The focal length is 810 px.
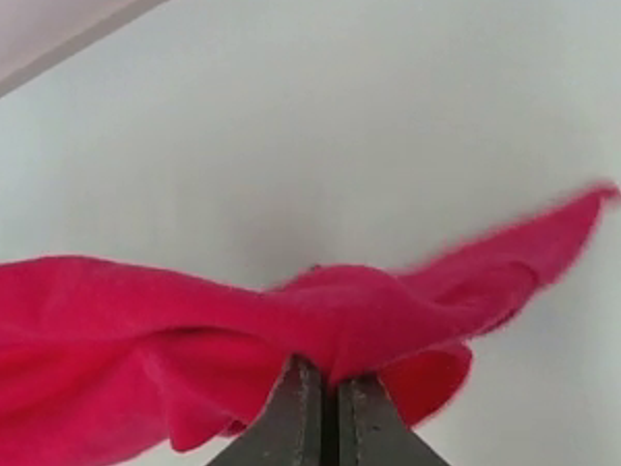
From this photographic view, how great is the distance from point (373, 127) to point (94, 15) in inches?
12.56

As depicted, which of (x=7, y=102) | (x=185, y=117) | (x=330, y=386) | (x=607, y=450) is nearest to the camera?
(x=330, y=386)

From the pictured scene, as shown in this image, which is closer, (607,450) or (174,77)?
(607,450)

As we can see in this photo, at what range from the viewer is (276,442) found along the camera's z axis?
0.318ft

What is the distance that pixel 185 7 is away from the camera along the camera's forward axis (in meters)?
0.688

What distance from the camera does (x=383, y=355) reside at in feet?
0.450

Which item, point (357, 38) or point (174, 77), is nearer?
point (357, 38)

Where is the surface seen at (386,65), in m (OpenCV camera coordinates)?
(0.053, -0.116, 0.568)

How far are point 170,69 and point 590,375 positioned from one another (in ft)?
1.374

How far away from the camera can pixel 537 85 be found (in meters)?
0.504

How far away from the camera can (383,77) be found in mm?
567

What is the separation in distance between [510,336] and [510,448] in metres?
0.066

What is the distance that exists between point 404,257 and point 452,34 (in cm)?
15.3

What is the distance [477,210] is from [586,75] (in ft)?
0.342

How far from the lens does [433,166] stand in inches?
20.92

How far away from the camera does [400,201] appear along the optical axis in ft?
1.771

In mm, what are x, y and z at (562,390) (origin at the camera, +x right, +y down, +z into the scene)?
(145, 91, 457)

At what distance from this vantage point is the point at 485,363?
485 millimetres

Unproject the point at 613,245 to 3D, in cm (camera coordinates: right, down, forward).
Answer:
(17.5, 0.7, 45.9)

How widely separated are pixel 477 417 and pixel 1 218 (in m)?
0.494

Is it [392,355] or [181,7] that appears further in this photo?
[181,7]

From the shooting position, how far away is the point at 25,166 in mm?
758

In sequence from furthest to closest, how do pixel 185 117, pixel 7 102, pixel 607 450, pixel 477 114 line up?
pixel 7 102 → pixel 185 117 → pixel 477 114 → pixel 607 450
